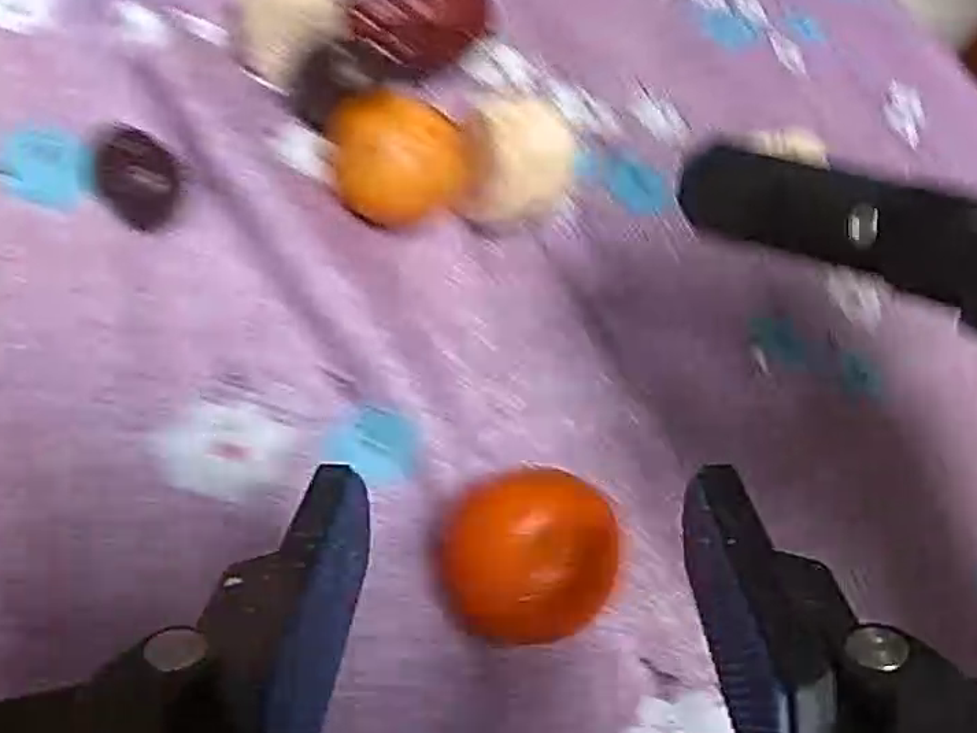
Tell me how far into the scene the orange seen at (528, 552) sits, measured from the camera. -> I'd estimate 5.6 in.
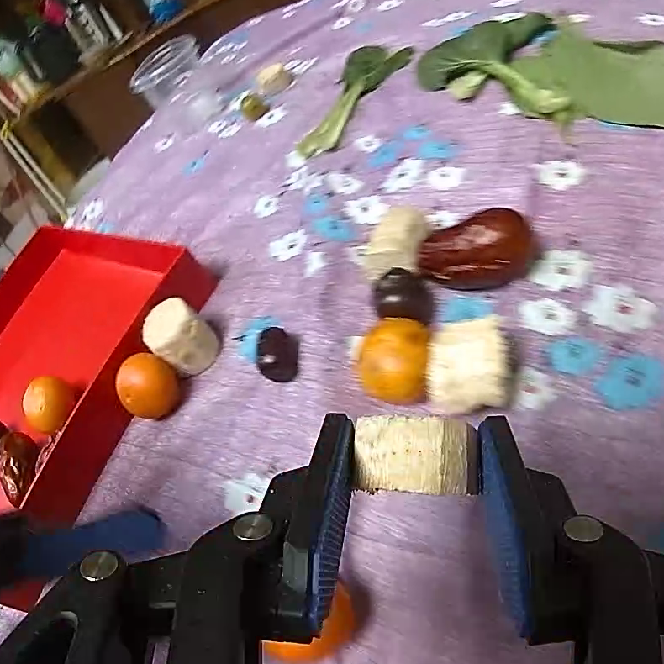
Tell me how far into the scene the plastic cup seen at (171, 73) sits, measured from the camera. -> I'd estimate 16.5 in.
